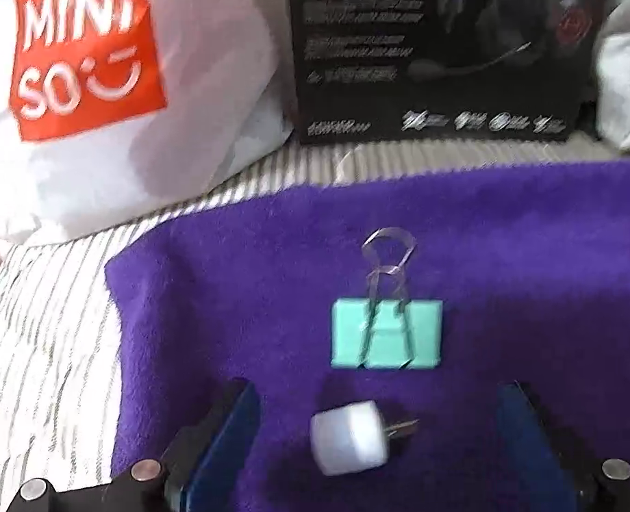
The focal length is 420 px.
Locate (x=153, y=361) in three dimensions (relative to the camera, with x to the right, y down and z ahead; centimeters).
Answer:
(-6.1, 3.7, 14.4)

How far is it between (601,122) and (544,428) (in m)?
0.31

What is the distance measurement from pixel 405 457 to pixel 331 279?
0.283 feet

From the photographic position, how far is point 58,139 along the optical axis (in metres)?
0.18

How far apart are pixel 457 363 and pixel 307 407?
63 mm

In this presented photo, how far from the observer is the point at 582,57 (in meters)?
0.23

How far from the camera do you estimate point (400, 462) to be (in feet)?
0.44

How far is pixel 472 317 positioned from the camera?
0.568ft

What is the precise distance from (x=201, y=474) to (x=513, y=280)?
0.16 metres

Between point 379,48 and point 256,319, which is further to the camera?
point 379,48

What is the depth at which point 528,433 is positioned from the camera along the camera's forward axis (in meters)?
0.08

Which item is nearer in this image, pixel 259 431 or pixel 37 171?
pixel 259 431

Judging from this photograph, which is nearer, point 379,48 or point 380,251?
point 380,251

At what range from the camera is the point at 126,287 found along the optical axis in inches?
6.76

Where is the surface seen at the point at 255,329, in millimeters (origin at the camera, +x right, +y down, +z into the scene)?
(-26, 31, 179)

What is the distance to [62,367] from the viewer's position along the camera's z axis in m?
0.18

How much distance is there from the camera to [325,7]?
21.5cm
